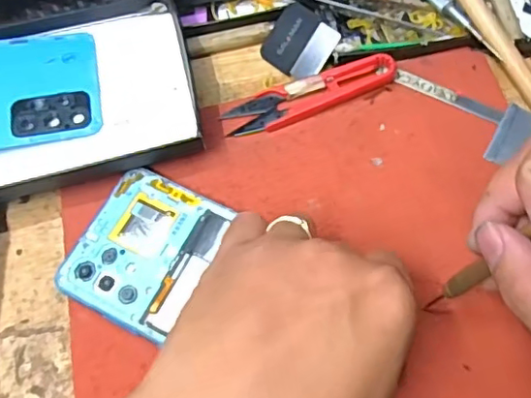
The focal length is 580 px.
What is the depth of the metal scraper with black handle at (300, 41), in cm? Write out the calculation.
Endpoints: (317, 13), (280, 72)
True span ≈ 4.1 cm
Apparent span = √((317 - 280)² + (72 - 13)²) = 70 px
Distance = focal length × true span / apparent span = 580 × 4.1 / 70 = 34.0 cm
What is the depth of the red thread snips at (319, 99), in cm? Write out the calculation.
Endpoints: (226, 133), (396, 69)
True span ≈ 10.3 cm
Apparent span = √((396 - 226)² + (133 - 69)²) = 182 px
Distance = focal length × true span / apparent span = 580 × 10.3 / 182 = 32.8 cm
